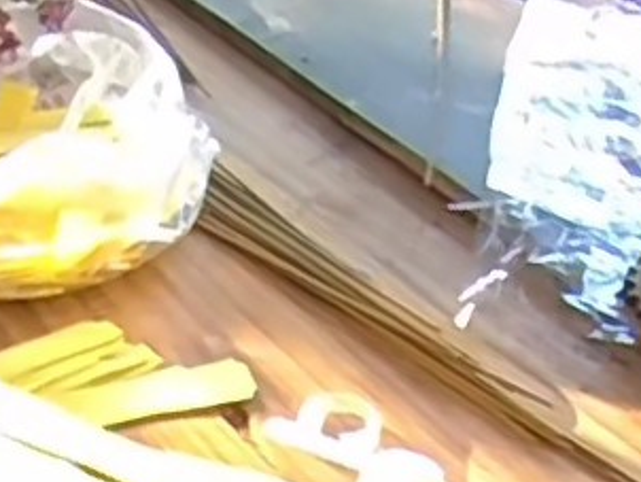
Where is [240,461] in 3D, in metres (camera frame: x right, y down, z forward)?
(-0.036, 0.101, 0.543)

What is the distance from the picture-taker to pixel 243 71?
844 millimetres

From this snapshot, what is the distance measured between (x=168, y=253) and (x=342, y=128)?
17.2 centimetres

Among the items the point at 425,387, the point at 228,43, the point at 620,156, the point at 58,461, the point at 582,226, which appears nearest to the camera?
the point at 58,461

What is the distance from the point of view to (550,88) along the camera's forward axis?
2.530ft

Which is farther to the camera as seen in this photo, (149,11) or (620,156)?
(149,11)

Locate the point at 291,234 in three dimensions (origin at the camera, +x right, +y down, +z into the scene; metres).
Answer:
(-0.016, -0.004, 0.681)

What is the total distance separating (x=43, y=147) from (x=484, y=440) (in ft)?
0.902

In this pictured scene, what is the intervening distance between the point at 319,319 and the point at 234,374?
64mm

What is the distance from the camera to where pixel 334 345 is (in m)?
0.611

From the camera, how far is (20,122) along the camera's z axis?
753 mm

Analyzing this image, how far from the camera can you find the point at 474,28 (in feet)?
2.948

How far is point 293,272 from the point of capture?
65.4 centimetres

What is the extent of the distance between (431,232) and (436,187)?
31 mm

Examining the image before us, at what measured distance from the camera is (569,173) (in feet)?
2.284

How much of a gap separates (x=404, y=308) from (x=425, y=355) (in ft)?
0.133

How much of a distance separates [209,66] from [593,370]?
382 mm

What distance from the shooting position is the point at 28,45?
2.468ft

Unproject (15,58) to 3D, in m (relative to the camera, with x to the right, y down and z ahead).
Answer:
(-0.194, -0.116, 0.760)

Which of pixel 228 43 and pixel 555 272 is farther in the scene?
pixel 228 43

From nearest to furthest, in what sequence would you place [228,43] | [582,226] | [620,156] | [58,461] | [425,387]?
[58,461] → [425,387] → [582,226] → [620,156] → [228,43]

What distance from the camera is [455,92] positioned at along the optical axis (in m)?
0.792

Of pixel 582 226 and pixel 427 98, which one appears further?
pixel 427 98
